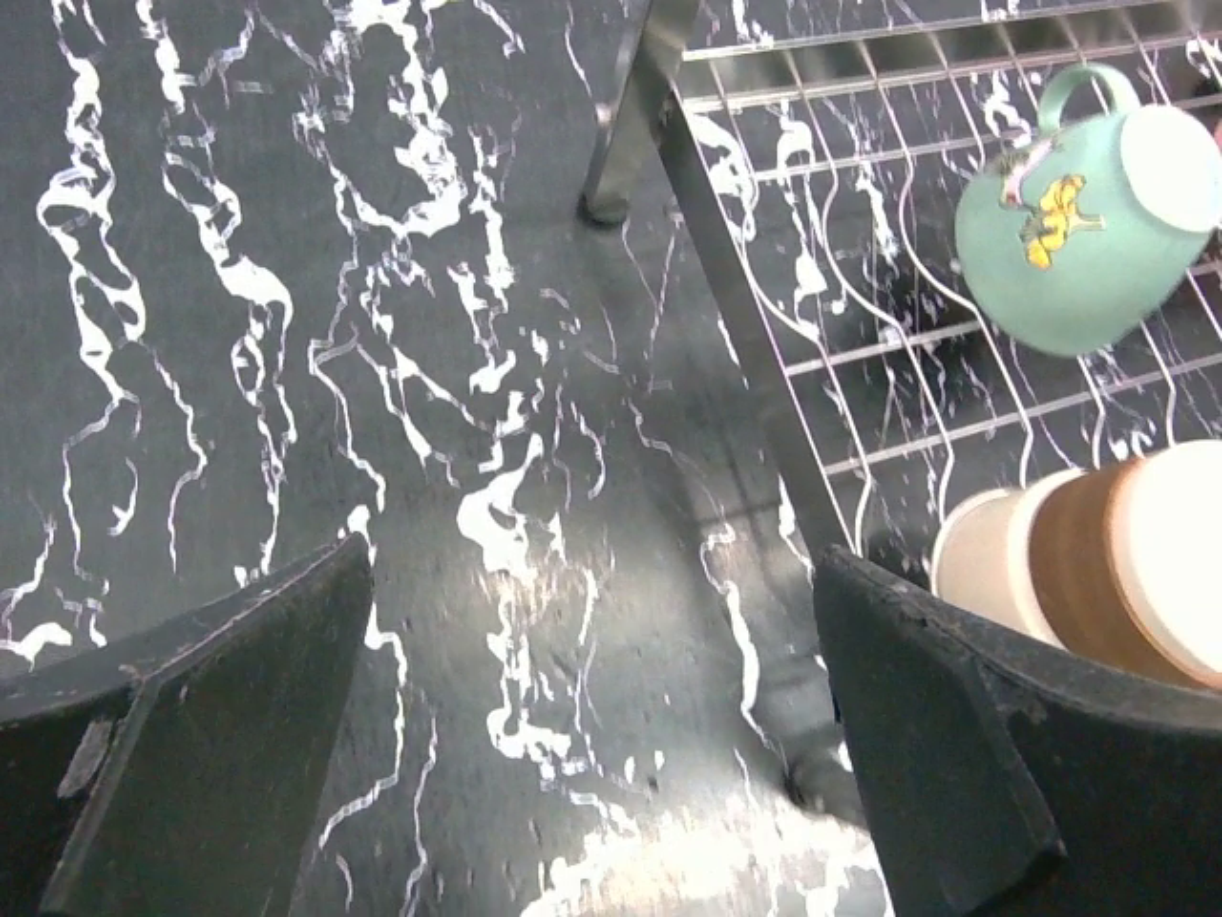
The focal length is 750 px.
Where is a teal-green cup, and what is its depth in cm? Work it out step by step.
Pixel: (1083, 224)
Opposite edges: (1006, 151), (1177, 286)
Size in the image = √((1177 − 1006)² + (286 − 151)²) = 218 px
Real size ≈ 8.1 cm
Distance = focal length × real size ÷ size in the image = 750 × 8.1 ÷ 218 = 27.9 cm
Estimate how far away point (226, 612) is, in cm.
10.0
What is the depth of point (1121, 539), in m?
0.195
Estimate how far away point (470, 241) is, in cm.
32.4
